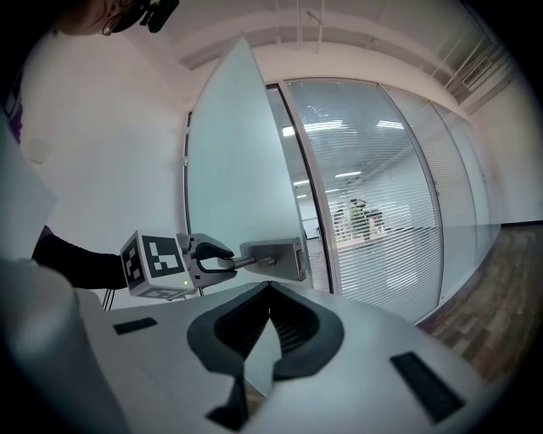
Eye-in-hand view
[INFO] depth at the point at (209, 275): 20 cm
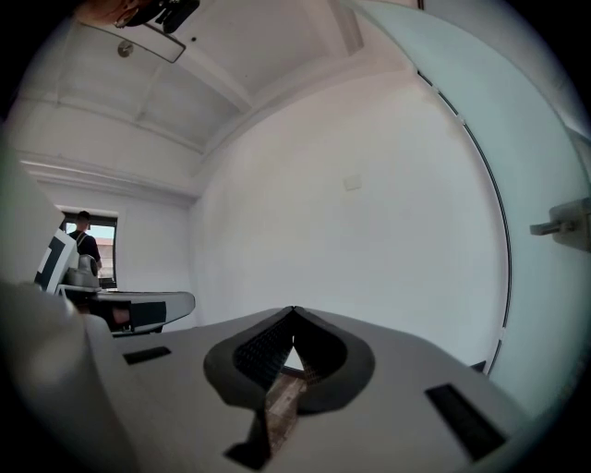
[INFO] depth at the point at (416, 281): 63 cm
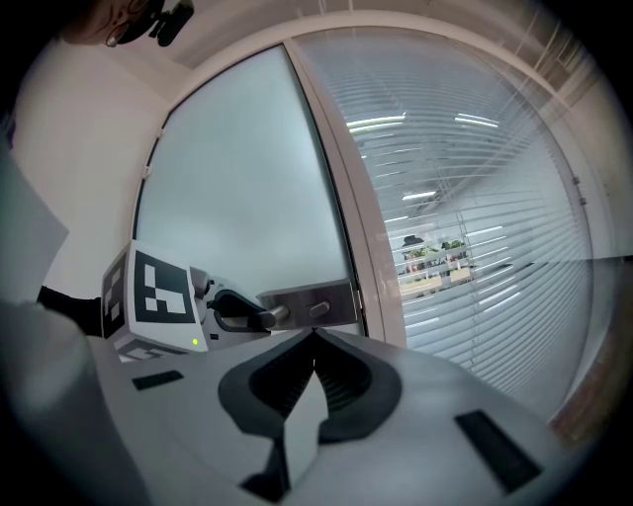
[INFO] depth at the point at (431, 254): 22 cm
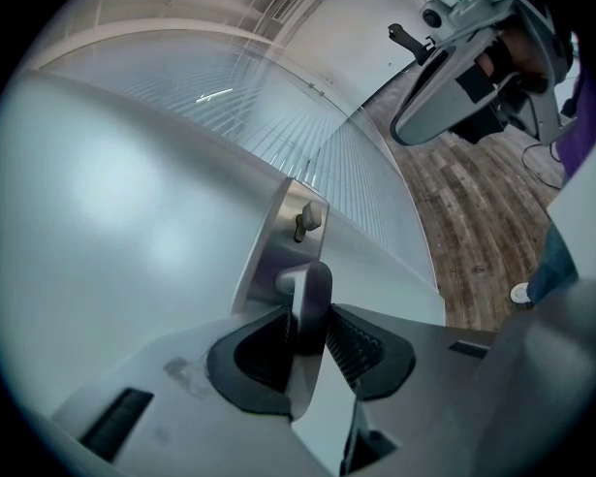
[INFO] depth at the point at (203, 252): 17 cm
